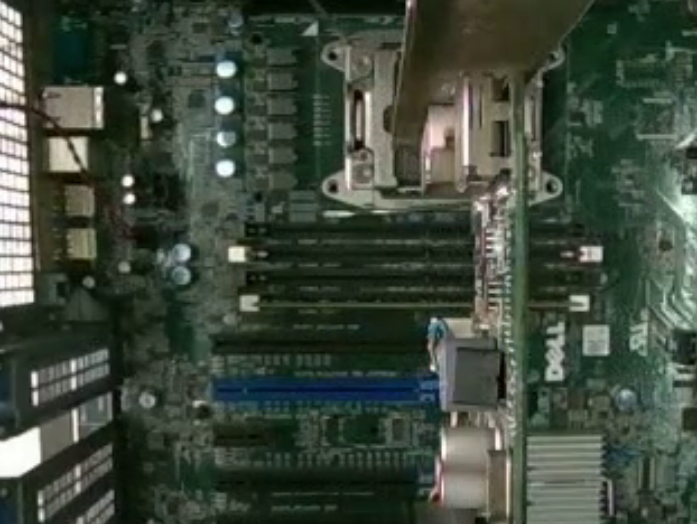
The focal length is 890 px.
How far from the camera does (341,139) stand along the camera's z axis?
38.7cm

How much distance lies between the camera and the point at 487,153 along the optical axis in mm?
129

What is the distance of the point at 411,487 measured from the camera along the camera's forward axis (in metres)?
0.385

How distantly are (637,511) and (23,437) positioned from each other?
259 mm

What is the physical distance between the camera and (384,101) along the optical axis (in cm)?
38.0

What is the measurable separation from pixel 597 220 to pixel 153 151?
0.194 meters

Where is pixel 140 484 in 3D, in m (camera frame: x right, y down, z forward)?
(-0.093, 0.100, 0.394)

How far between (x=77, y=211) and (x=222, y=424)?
0.109m

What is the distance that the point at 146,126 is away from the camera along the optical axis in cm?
39.0

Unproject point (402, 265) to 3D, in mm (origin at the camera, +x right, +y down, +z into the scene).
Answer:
(24, 2, 384)

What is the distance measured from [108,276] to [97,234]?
0.019 meters

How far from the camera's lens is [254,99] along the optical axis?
1.274 ft

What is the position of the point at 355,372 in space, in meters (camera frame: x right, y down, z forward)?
(0.003, 0.049, 0.386)

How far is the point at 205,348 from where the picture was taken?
15.39 inches

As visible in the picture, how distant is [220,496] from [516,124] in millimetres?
304

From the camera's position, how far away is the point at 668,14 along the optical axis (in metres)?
0.381

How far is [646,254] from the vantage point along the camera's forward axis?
38.1cm

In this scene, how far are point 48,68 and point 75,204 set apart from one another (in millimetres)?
56
